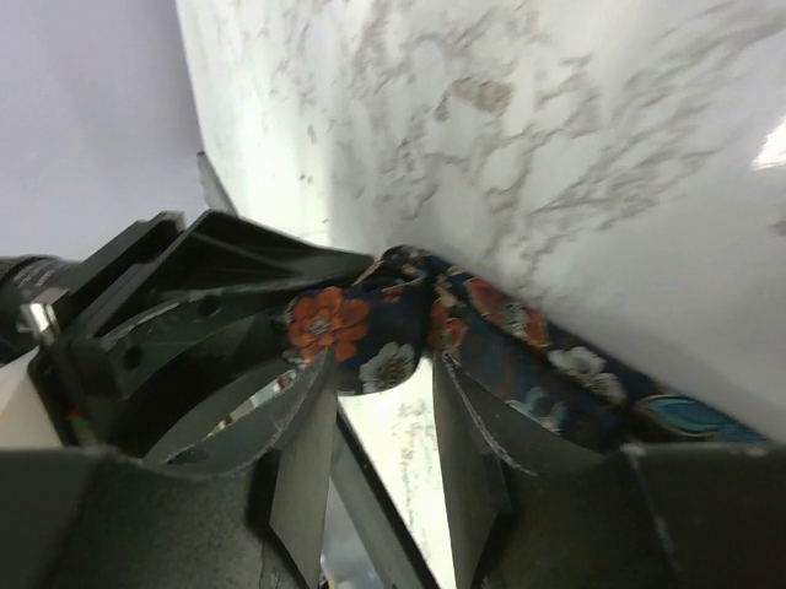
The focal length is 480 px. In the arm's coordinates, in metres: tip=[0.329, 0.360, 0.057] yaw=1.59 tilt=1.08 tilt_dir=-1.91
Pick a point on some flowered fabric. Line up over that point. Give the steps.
Flowered fabric: pixel (415, 306)
Going straight down, the gripper lands at: (477, 327)
Error right in the image ≈ -0.025 m
Error up in the image ≈ -0.003 m
Image right, in the arm's axes = (cos(yaw), sin(yaw)) = (cos(1.59), sin(1.59)) = (-0.019, 1.000)
Image up, in the arm's axes = (-sin(yaw), cos(yaw)) = (-1.000, -0.019)
Move = error right × image right + error up × image up = -0.025 × (-0.019, 1.000) + (-0.003) × (-1.000, -0.019) = (0.003, -0.025) m
Target = tip + move = (0.329, 0.360) + (0.003, -0.025) = (0.332, 0.335) m
Distance to move = √(0.003² + (-0.025)²) = 0.025 m
Lined up to begin with (within 0.02 m)? 0.025 ≥ 0.02, so no
